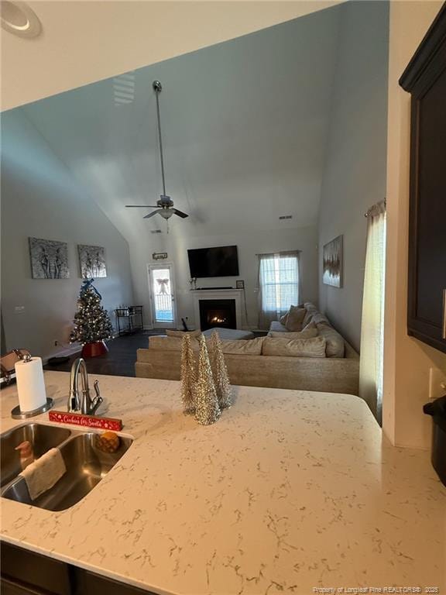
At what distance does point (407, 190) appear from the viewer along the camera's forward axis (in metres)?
0.83

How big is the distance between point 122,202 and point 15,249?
231cm

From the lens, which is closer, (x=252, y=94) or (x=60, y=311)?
(x=252, y=94)

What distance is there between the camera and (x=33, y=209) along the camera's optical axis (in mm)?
4430

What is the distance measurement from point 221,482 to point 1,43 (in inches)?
78.2

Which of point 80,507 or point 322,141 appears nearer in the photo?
point 80,507

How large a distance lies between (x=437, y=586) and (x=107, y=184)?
626 cm

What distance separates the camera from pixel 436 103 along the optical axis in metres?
0.67

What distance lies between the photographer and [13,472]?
3.71ft

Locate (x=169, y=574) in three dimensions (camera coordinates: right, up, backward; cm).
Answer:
(-12, -62, -56)

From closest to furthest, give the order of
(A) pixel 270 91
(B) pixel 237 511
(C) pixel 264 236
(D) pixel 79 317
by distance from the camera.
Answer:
(B) pixel 237 511 → (A) pixel 270 91 → (D) pixel 79 317 → (C) pixel 264 236

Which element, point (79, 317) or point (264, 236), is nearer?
point (79, 317)

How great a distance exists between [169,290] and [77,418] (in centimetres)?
595

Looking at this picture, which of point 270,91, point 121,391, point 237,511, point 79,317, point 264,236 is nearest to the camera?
point 237,511

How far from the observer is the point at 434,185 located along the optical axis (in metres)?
0.69

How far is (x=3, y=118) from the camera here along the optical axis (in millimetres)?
3787

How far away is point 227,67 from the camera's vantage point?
3215 millimetres

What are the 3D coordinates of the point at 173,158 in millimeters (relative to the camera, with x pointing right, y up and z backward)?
(-898, 2499, -4488)

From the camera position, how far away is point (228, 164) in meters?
4.49

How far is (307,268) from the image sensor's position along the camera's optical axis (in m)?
5.89

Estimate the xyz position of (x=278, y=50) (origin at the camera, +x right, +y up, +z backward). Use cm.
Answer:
(66, 296, -300)

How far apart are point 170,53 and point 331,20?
270 centimetres

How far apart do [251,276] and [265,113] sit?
341cm
